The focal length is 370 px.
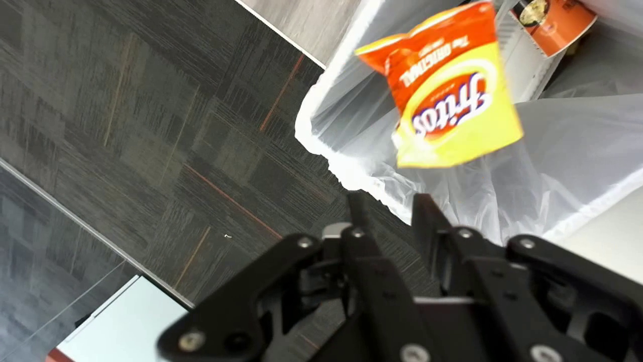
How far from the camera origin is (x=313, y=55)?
121.2 centimetres

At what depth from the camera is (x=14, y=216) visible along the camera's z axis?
2335mm

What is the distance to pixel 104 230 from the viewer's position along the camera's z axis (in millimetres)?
2065

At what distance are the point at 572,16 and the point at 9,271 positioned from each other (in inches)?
140.65

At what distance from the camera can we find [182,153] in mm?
1606

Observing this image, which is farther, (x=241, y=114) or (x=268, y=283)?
(x=241, y=114)

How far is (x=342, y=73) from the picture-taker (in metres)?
0.483

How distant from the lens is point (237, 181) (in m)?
1.575

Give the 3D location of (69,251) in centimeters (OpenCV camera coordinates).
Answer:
(-159.1, 43.4, 230.7)

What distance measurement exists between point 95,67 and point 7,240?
1.755 m

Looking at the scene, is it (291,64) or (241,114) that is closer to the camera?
(291,64)

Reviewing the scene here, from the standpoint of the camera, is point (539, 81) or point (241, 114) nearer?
point (539, 81)

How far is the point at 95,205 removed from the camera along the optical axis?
78.45 inches

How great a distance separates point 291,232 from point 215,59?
29.94 inches

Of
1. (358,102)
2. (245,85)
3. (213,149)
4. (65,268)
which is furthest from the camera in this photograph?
(65,268)

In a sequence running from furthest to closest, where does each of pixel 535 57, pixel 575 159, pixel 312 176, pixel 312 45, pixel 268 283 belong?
pixel 312 176 > pixel 312 45 > pixel 535 57 > pixel 575 159 > pixel 268 283

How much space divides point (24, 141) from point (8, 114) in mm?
146

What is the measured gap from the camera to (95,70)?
5.120ft

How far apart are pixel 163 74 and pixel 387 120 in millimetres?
1152

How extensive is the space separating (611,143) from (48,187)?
2.479 metres

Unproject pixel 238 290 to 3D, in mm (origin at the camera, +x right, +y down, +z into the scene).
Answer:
(-22, 28, 97)

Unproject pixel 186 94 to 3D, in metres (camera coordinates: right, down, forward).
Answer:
(-0.542, -0.345, 1.455)

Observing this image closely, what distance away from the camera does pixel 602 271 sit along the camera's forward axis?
107 millimetres
